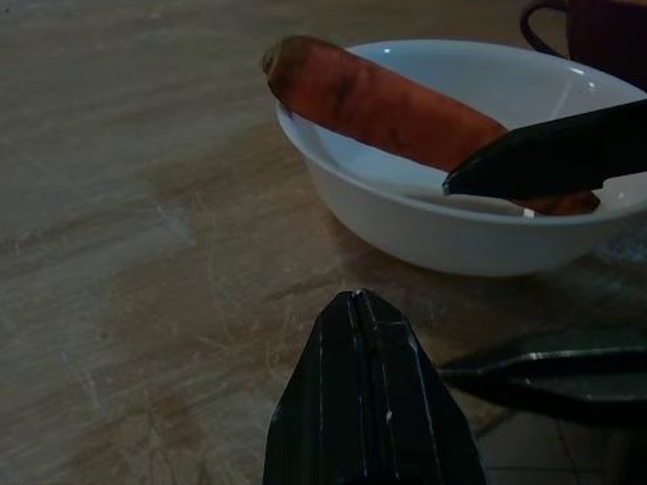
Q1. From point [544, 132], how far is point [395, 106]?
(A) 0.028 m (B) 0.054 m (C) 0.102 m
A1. (B)

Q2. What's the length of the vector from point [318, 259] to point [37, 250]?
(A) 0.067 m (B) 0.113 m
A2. (B)

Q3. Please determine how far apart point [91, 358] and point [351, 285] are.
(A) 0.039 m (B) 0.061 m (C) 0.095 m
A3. (C)

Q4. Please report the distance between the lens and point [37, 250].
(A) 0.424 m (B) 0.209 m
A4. (B)

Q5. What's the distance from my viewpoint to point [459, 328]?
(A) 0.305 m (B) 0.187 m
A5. (B)

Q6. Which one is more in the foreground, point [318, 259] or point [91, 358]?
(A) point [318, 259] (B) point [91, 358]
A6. (B)

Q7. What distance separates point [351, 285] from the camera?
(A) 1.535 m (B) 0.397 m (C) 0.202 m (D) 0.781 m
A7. (C)

